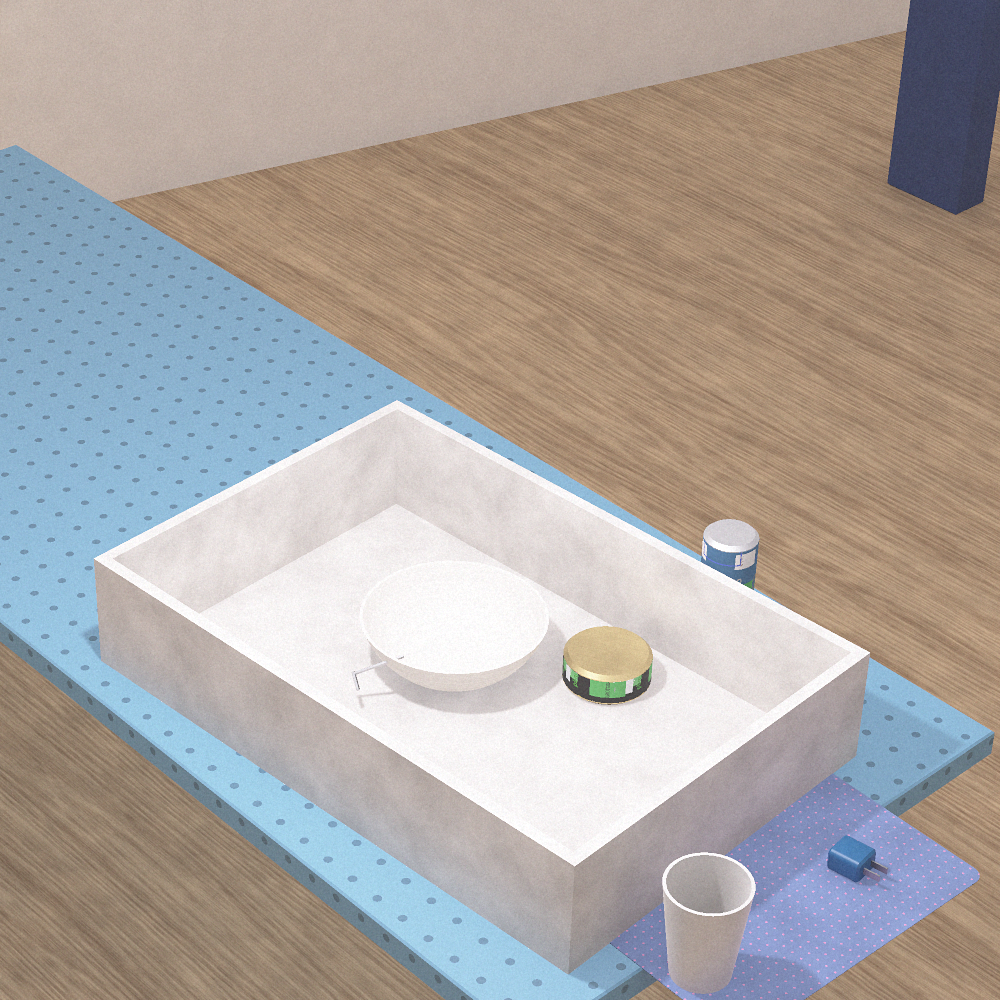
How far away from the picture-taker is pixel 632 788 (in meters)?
2.339

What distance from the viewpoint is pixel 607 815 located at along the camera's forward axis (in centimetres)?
230.8

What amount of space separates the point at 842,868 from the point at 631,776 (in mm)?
219

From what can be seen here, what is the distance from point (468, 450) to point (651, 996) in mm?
758

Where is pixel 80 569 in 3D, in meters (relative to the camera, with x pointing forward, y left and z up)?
(2.599, 0.422, -0.070)

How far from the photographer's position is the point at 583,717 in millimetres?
2422

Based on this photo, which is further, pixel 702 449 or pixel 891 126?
pixel 891 126

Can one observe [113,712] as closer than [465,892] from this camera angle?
No

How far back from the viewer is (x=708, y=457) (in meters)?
3.920

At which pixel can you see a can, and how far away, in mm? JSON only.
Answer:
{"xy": [607, 665], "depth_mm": 2432}

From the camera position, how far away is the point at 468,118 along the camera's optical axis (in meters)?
4.838

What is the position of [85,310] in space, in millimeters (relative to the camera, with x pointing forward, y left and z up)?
(3028, 485, 222)

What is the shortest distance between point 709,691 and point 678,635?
0.062 metres

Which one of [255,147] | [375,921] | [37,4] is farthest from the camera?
[255,147]

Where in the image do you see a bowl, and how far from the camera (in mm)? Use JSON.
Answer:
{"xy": [454, 623], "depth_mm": 2524}

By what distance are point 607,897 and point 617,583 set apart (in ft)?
1.463

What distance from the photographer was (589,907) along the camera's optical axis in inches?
83.65

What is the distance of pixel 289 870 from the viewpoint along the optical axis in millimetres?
2274

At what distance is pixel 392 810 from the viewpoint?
2229 mm
